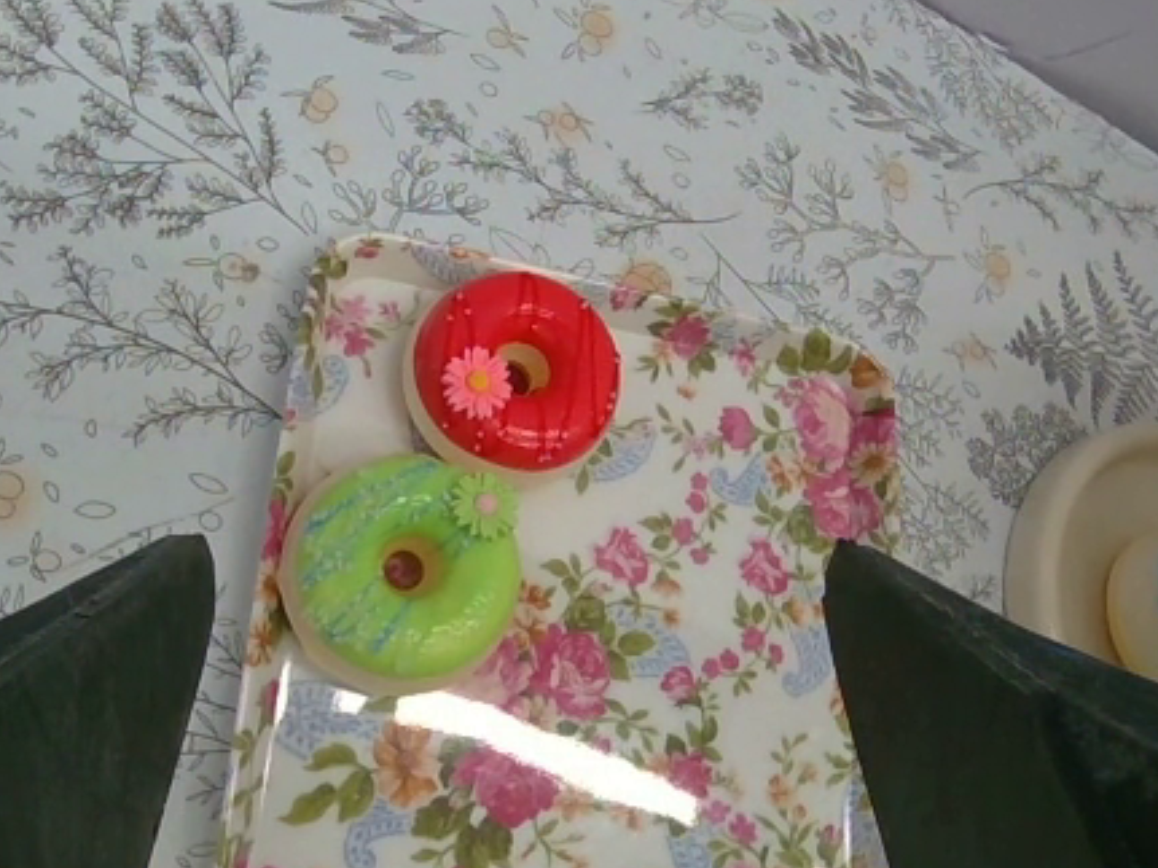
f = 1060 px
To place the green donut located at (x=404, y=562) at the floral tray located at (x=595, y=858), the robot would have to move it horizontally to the right in the image.
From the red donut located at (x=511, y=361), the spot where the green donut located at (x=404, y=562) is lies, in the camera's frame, 30 mm to the left, 58 mm down and 29 mm back.
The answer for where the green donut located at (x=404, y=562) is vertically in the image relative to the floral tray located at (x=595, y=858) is up.
